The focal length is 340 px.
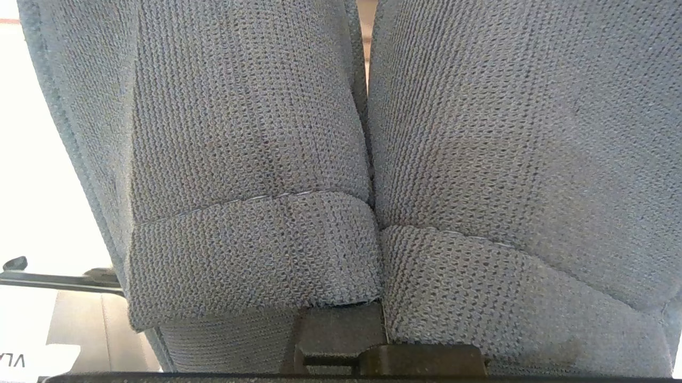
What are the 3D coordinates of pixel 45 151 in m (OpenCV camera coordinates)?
(-0.528, -0.073, 0.614)

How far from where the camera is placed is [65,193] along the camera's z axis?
1.982 feet

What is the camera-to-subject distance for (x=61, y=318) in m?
0.343

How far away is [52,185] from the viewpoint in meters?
0.605

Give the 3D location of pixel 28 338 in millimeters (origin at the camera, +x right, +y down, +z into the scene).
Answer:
(-308, 145, 340)

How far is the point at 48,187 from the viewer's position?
0.605 metres

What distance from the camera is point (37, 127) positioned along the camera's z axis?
0.619m

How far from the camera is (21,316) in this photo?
34.1 cm

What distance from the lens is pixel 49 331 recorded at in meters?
0.341

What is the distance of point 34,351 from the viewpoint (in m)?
0.339

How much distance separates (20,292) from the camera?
0.343 m
